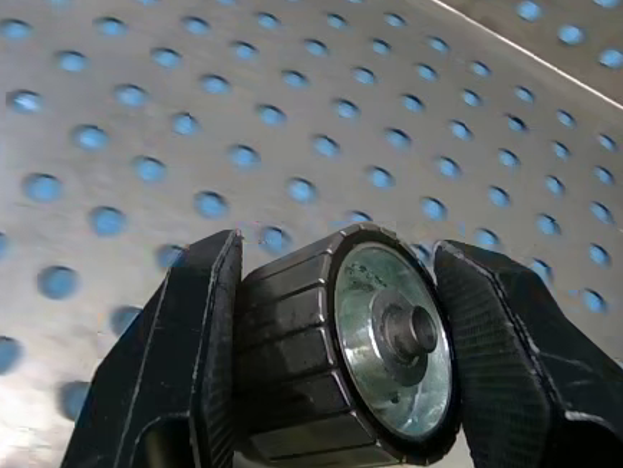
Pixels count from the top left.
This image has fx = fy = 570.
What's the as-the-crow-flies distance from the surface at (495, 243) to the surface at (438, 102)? The Euclidean distance from the surface at (495, 243) to the surface at (438, 102) measures 4.9cm.
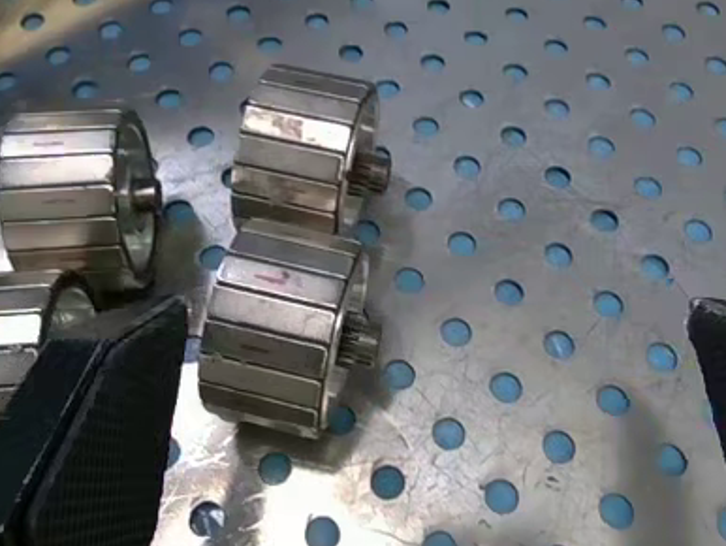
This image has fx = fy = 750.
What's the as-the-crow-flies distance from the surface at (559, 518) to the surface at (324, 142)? The Euclidean distance from the surface at (559, 518) to the surface at (324, 142) measures 7.9cm.
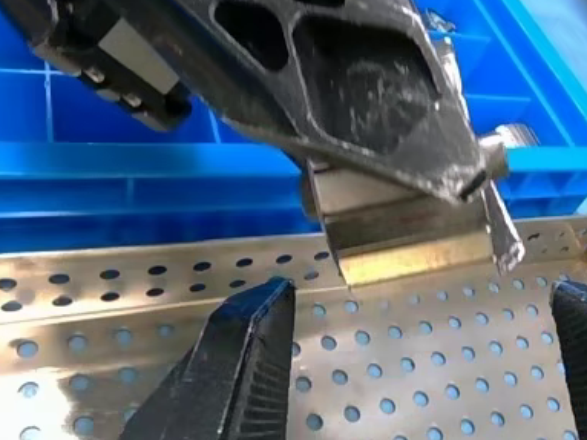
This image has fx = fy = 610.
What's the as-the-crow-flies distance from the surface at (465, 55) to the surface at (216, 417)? The Euclidean distance from the surface at (465, 55) to the surface at (216, 417) measures 30.9cm.
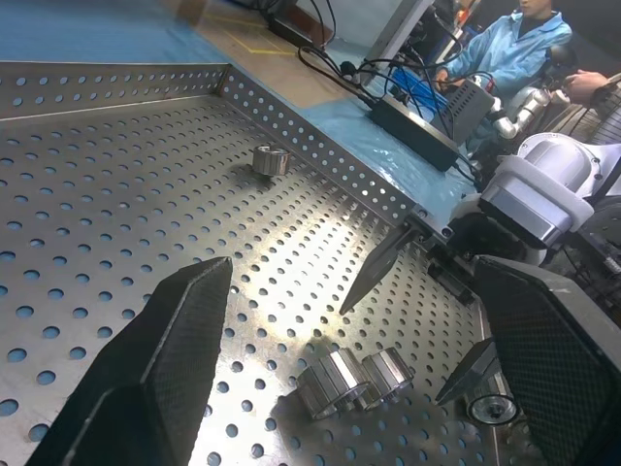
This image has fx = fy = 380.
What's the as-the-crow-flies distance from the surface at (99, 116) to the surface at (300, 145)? The Euclidean distance from the surface at (99, 116) to the surface at (300, 145) measures 22.0cm.
